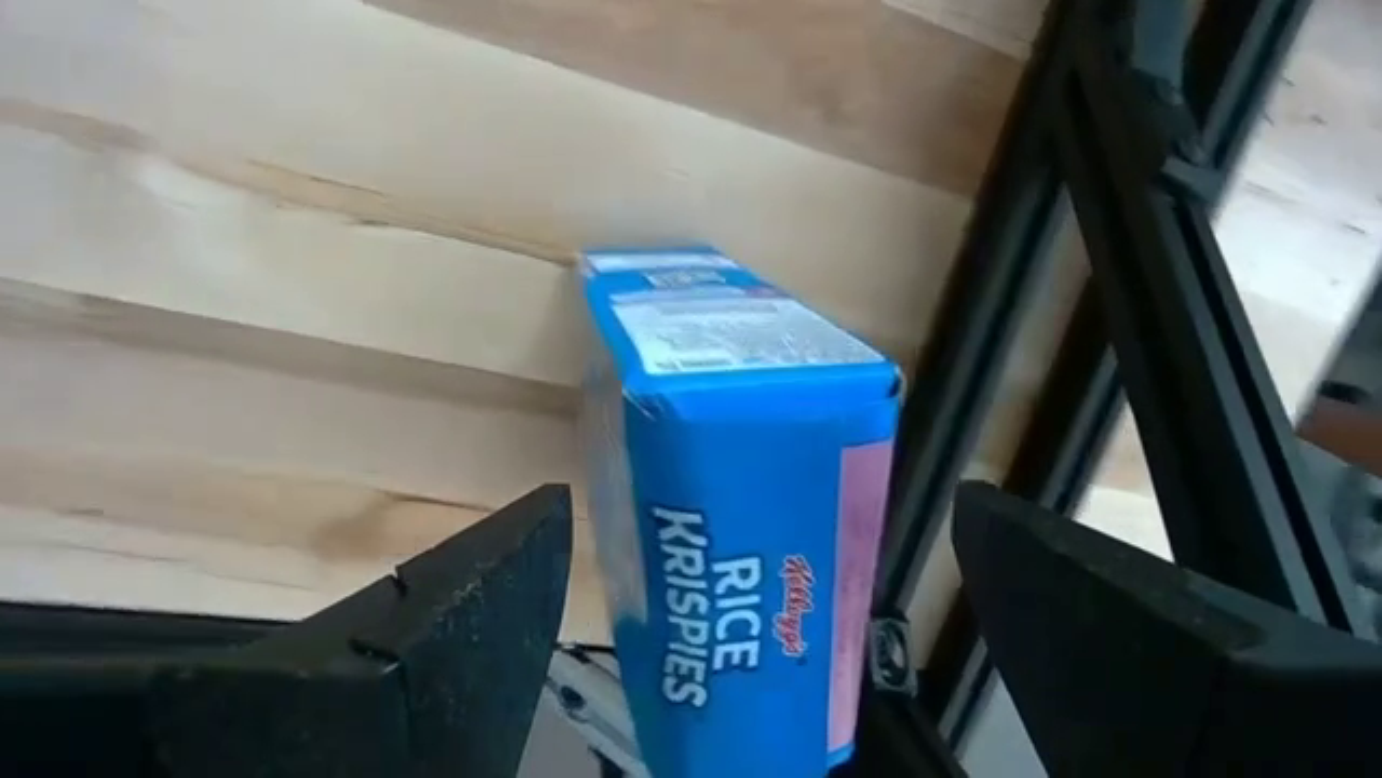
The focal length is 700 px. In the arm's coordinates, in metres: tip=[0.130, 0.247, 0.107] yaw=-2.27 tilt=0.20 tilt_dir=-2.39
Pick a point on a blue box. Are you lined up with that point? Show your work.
Blue box: at (741, 398)
Going straight down, the gripper lands at: (773, 507)
Gap right in the picture ≈ -0.007 m
Gap up in the picture ≈ 0.020 m
Picture right, in the arm's axes = (cos(yaw), sin(yaw)) = (cos(-2.27), sin(-2.27)) = (-0.644, -0.765)
Picture up, in the arm's axes = (-sin(yaw), cos(yaw)) = (0.765, -0.644)
Move = gap right × picture right + gap up × picture up = -0.007 × (-0.644, -0.765) + 0.020 × (0.765, -0.644) = (0.020, -0.008) m
Goal = tip + move = (0.130, 0.247) + (0.020, -0.008) = (0.150, 0.239) m
Length of the move = √(0.020² + (-0.008)²) = 0.022 m
Lined up (within 0.02 m)? 0.022 ≥ 0.02, so no
